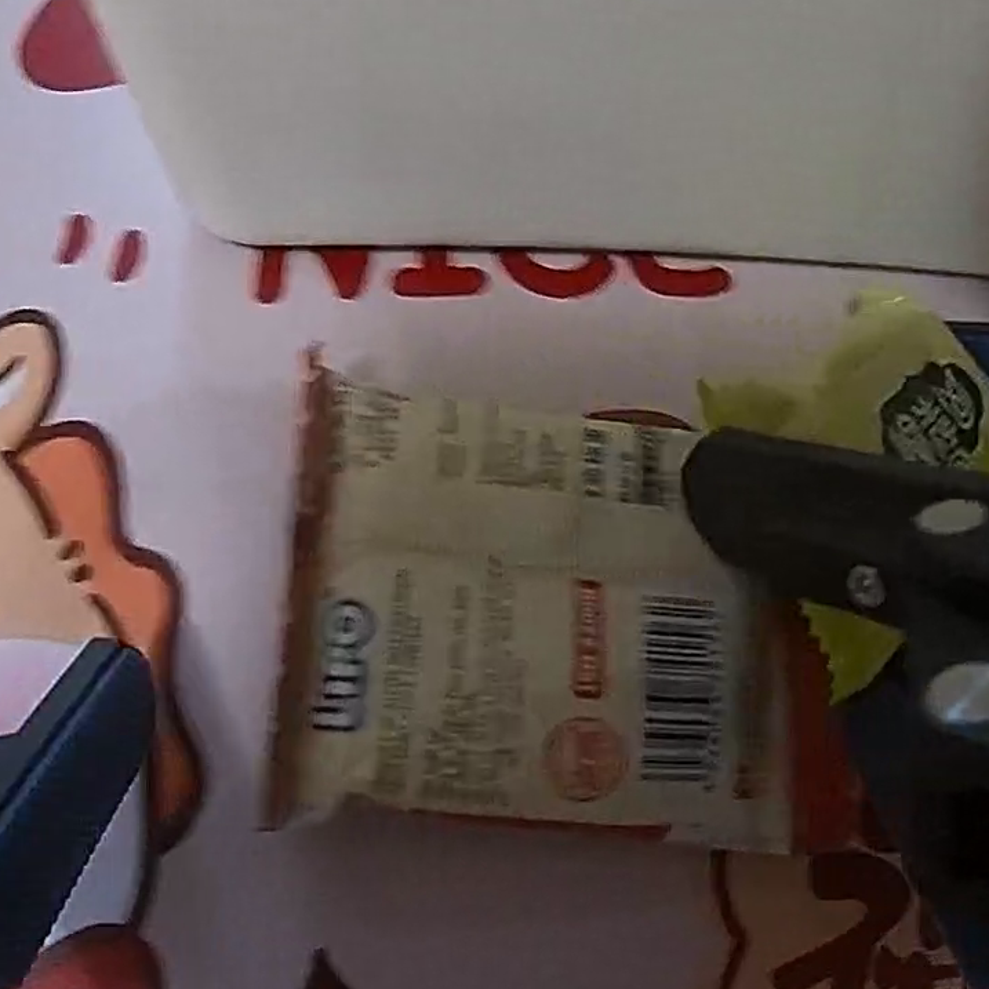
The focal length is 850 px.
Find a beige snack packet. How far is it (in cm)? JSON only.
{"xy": [511, 625], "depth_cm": 10.9}
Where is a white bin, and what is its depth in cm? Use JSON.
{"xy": [411, 28], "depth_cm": 10.9}
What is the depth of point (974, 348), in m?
0.126
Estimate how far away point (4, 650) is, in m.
0.117
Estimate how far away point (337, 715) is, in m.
0.101
